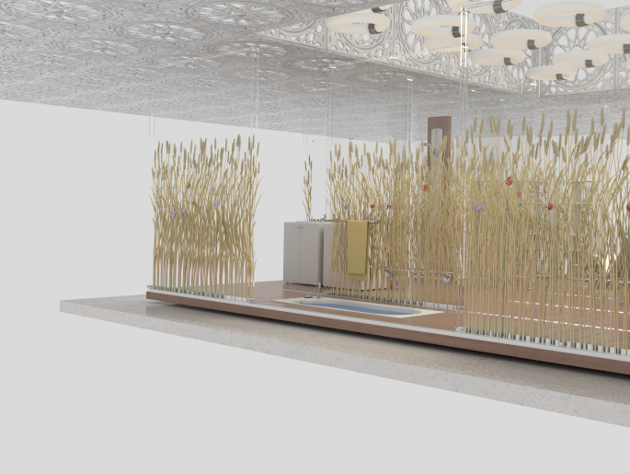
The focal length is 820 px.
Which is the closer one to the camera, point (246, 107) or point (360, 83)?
point (246, 107)

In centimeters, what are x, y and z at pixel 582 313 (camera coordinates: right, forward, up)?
(189, 585, -54)

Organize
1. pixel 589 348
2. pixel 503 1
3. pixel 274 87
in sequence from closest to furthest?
pixel 589 348
pixel 503 1
pixel 274 87

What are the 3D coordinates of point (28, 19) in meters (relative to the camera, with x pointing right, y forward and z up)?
(-2.84, 7.94, 2.15)

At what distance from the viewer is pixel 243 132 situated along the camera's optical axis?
8.34 metres

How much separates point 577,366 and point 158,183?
5189 millimetres

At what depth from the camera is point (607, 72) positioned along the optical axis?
5.69 meters

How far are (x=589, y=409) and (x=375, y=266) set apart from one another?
3598mm

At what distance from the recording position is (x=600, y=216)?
226 inches

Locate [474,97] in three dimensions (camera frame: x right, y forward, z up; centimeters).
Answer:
(125, 644, 110)

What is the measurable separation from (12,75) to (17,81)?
0.52 meters

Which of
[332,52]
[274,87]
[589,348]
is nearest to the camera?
[589,348]

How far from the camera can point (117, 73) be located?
1107 cm

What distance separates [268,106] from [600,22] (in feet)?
30.1

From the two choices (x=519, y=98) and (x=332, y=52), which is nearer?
(x=519, y=98)

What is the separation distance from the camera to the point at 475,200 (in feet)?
21.1

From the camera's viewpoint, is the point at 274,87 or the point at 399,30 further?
the point at 274,87

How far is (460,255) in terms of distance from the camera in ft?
21.5

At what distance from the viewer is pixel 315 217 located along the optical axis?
36.4 ft

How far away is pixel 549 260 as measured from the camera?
6017 mm

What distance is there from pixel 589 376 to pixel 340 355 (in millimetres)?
1865

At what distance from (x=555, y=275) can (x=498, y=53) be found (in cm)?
175

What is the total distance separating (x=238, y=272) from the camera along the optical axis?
27.6 feet
